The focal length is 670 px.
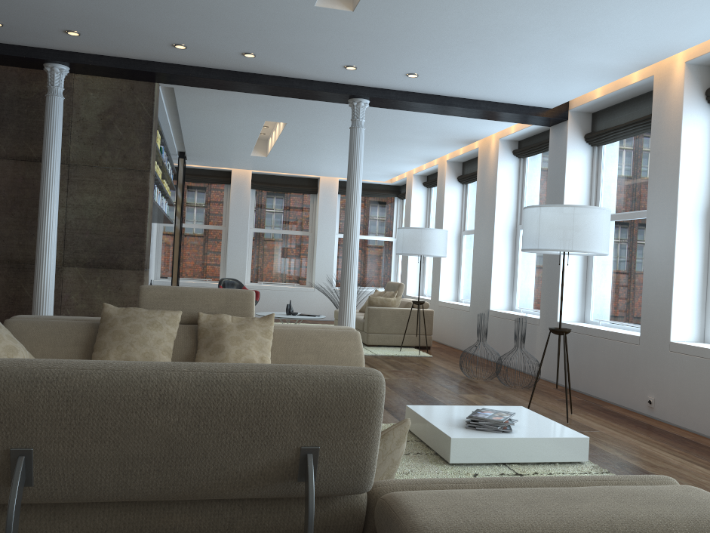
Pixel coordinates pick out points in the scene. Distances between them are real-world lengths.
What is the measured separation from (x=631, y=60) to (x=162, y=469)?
5514mm

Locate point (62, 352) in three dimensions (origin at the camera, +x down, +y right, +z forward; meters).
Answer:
(0.54, -1.86, 4.27)

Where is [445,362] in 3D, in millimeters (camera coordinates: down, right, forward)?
(1227, 1164, 8593)

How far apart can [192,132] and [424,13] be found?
229 inches

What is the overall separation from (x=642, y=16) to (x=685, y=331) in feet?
8.46

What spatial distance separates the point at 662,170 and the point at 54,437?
5.69 metres

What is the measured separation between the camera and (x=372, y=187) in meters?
14.5

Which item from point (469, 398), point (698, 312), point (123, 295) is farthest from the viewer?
point (123, 295)

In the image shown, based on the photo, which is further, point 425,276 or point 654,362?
point 425,276

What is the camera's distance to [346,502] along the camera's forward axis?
4.50 ft

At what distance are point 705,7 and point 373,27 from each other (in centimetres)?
231

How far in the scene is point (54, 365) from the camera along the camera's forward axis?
1.18m

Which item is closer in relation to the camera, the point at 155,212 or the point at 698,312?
the point at 698,312

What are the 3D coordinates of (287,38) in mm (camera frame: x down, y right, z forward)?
(-1877, -552, 5507)

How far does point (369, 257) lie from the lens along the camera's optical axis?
1461 centimetres

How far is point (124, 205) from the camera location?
6741 millimetres

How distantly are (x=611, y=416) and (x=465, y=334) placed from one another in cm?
420

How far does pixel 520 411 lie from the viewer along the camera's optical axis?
4741 mm

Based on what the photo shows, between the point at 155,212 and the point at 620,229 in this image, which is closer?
the point at 620,229

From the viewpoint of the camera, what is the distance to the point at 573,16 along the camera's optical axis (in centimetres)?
470

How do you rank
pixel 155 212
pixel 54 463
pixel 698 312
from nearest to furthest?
pixel 54 463, pixel 698 312, pixel 155 212

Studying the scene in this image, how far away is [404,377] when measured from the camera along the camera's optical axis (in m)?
7.14

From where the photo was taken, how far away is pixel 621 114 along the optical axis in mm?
6842
